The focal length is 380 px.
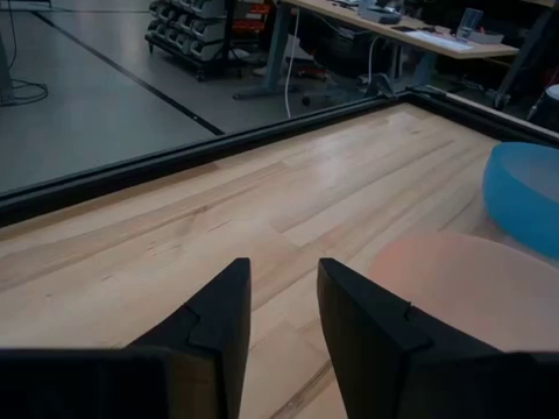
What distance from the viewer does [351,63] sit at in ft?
8.81

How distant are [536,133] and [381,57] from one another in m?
2.13

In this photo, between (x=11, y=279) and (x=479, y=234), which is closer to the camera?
(x=11, y=279)

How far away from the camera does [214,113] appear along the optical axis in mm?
2508

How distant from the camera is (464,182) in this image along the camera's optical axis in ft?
1.66

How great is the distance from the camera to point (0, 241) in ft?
0.85

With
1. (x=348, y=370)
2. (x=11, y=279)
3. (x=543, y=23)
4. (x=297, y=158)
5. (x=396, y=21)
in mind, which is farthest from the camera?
(x=543, y=23)

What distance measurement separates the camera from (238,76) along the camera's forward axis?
3230 mm

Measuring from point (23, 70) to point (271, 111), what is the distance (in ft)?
5.75

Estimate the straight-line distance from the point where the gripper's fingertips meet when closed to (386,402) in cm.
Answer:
4.9

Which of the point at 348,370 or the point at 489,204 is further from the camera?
the point at 489,204

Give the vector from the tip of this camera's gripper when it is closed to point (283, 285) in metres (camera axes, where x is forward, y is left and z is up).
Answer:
(0.179, 0.000, -0.038)

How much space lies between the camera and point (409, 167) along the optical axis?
510mm

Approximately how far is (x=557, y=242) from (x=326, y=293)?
35.3 centimetres

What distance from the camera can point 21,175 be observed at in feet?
5.19

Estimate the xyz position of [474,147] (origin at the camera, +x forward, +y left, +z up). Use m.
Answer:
(0.620, -0.309, 0.099)

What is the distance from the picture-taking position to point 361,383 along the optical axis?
7.5 centimetres

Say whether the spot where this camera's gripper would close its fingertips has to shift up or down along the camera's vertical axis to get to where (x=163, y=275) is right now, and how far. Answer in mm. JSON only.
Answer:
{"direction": "down", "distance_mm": 28}

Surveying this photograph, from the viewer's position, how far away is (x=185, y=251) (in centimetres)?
29.5

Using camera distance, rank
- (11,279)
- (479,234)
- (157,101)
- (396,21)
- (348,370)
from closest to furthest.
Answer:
(348,370), (11,279), (479,234), (396,21), (157,101)

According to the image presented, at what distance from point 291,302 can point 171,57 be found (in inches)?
137.29

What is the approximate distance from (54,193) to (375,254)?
280mm

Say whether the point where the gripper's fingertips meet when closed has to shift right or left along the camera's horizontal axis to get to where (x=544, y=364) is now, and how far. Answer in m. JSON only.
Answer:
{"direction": "right", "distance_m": 0.022}

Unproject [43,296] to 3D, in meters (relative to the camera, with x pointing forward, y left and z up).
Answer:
(0.234, 0.154, -0.056)

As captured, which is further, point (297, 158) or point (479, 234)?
point (297, 158)

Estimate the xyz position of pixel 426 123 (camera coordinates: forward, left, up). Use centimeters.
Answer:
(66.6, -25.1, 14.7)

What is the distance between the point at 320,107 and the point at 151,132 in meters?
1.37
